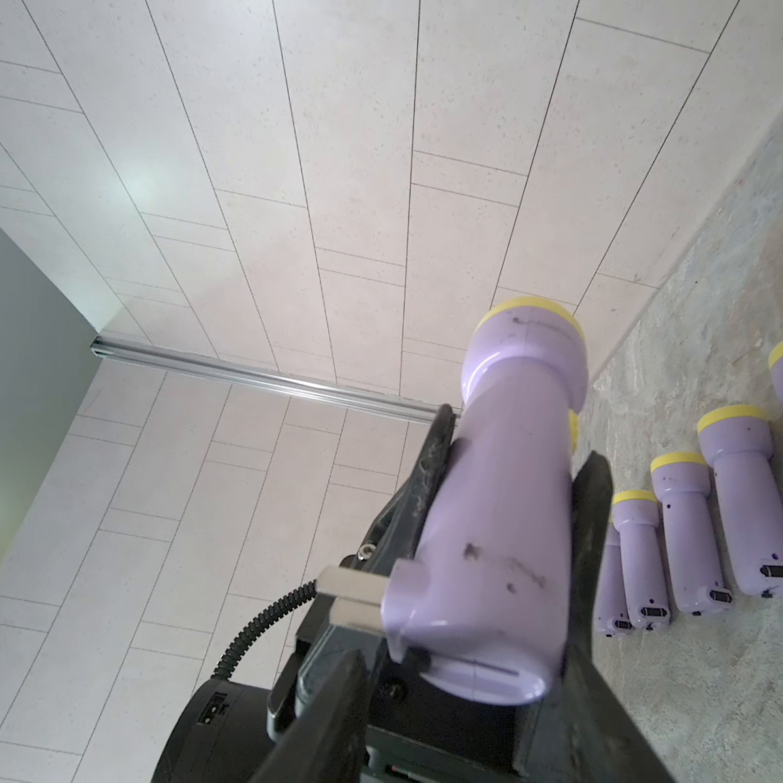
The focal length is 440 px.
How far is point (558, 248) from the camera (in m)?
0.54
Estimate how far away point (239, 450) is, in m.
0.83
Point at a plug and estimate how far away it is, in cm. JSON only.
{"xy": [354, 596], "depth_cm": 11.9}
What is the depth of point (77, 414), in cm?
81.2
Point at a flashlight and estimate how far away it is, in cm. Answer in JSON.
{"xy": [499, 507], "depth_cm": 11.5}
